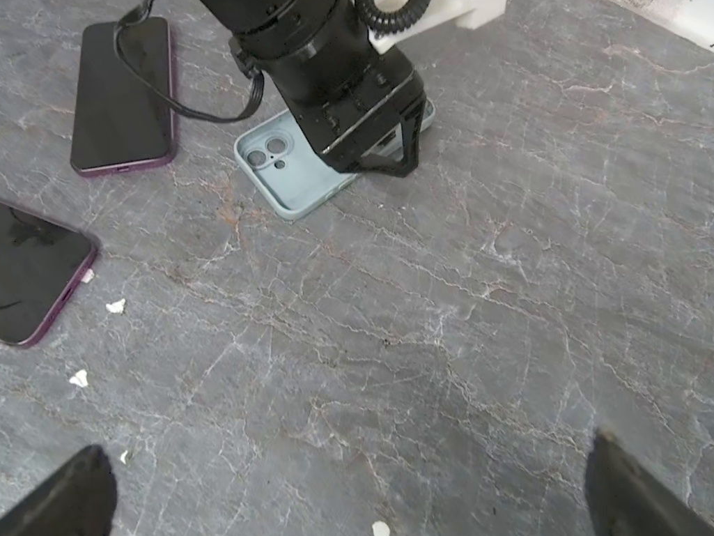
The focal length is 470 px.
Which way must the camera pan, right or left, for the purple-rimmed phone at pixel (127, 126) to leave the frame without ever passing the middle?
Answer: Right.
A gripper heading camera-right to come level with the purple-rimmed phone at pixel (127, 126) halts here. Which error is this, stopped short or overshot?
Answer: Overshot.
